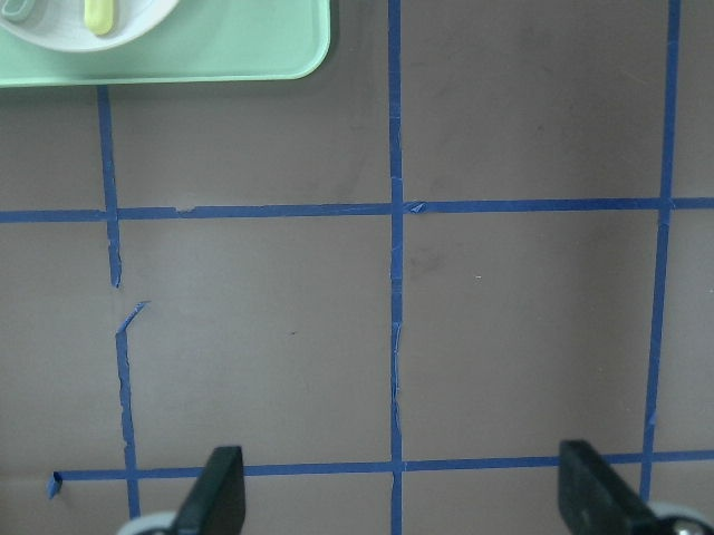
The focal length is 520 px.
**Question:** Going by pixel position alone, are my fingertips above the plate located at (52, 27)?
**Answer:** No.

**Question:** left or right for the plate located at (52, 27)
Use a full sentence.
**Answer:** To center on the plate located at (52, 27), the arm must translate left.

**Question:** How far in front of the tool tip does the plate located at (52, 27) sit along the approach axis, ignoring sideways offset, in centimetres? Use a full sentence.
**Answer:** Depth-wise, along the approach, the plate located at (52, 27) lies in front of the fingers by 27.7 cm.

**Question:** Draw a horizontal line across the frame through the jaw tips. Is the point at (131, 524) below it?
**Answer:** Yes.

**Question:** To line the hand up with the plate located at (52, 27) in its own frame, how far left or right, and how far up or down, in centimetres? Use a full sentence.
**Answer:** It's 26.2 cm left and 22.6 cm up in the gripper's frame.

